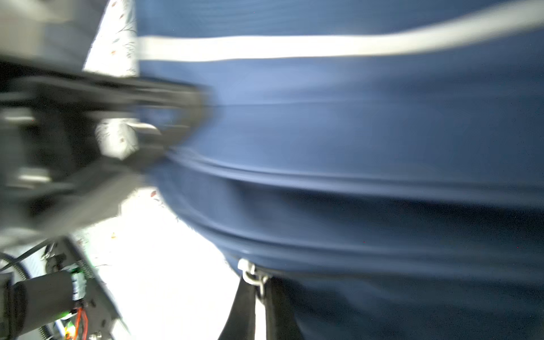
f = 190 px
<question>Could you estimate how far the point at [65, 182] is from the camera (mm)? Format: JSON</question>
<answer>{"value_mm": 77}</answer>
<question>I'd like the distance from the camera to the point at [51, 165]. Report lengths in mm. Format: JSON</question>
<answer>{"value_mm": 79}</answer>
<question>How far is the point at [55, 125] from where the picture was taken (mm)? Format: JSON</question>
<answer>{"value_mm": 80}</answer>
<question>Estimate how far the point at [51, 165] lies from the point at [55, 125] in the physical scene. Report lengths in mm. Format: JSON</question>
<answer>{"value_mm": 16}</answer>
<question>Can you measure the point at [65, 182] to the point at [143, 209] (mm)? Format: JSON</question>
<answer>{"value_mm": 225}</answer>
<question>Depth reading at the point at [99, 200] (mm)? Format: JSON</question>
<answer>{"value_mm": 83}</answer>
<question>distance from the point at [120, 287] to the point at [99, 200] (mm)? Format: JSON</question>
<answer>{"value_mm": 275}</answer>
